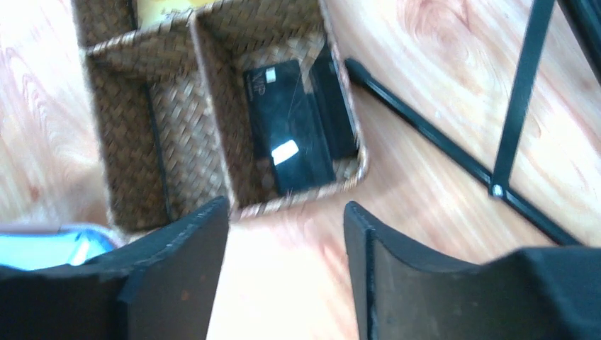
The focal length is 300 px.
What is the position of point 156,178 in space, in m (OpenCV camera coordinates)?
(-0.134, 0.009, 0.289)

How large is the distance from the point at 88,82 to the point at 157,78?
0.243 feet

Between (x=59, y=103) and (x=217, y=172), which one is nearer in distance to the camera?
(x=217, y=172)

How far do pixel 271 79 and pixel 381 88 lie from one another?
101 mm

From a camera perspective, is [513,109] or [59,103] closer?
[513,109]

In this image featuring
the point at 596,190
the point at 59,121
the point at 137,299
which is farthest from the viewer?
the point at 59,121

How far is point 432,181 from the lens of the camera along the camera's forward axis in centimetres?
25.6

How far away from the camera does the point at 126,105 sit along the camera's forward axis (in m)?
0.271

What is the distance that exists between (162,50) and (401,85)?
0.678 ft

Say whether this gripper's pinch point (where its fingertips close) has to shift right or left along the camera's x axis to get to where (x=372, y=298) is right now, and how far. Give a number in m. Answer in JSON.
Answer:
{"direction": "right", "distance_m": 0.026}

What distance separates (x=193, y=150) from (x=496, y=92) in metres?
0.276

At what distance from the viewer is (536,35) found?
19.2 centimetres

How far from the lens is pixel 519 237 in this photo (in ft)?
0.793

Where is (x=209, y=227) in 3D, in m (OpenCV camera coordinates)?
(-0.033, 0.022, 0.114)

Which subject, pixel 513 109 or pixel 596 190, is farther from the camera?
pixel 596 190

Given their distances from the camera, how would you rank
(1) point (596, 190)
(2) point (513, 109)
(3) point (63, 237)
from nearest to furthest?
(2) point (513, 109) → (1) point (596, 190) → (3) point (63, 237)

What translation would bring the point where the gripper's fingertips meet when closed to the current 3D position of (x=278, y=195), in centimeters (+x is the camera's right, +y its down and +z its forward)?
(-1.2, 0.6, 12.8)

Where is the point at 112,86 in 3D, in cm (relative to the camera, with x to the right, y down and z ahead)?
(-15.8, -7.0, 25.7)

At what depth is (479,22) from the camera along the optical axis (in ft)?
0.845

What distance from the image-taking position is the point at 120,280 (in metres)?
0.059

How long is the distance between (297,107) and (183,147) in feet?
0.391

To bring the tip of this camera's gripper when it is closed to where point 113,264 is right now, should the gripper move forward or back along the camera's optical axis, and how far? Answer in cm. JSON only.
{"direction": "back", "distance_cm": 7.5}

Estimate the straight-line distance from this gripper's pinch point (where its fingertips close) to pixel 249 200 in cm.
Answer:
8.6

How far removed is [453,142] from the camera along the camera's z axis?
0.238 metres

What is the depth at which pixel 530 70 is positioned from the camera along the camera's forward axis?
19.7 centimetres

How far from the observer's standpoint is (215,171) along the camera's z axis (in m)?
0.291

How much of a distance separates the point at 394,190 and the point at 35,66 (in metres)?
0.407
